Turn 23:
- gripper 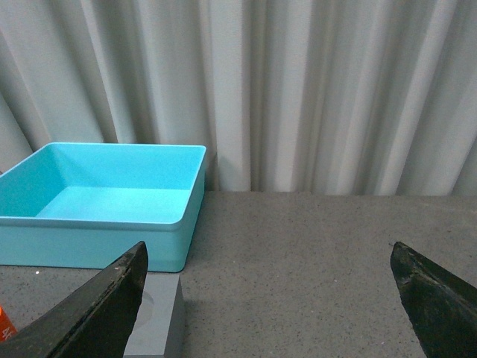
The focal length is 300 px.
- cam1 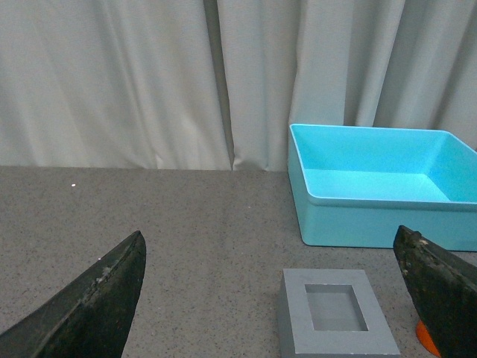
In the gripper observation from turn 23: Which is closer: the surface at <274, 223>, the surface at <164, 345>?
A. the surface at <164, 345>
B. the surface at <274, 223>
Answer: A.
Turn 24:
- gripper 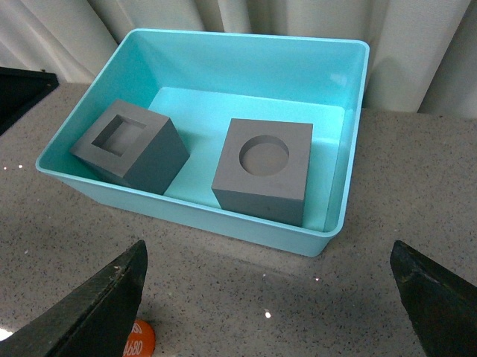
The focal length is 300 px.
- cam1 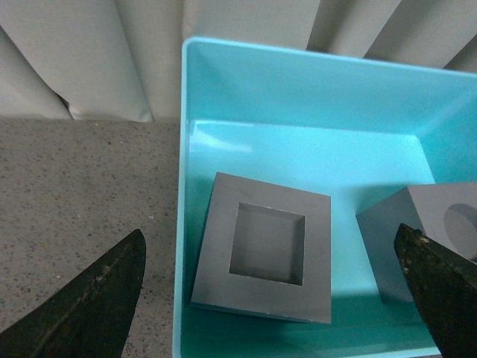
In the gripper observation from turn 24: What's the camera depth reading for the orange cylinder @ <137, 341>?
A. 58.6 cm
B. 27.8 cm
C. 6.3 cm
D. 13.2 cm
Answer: B.
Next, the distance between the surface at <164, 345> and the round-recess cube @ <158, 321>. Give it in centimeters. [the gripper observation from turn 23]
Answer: 2.7 cm
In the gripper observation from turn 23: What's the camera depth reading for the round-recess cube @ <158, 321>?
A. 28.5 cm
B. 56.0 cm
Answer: A.
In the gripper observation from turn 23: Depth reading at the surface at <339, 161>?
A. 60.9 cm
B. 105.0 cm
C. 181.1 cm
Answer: A.
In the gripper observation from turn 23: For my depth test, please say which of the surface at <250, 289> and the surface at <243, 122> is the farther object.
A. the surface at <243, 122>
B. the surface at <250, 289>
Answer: A.
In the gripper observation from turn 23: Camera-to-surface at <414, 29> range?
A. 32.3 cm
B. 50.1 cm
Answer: B.
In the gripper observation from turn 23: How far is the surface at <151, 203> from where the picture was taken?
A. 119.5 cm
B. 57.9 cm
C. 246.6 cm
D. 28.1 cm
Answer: B.
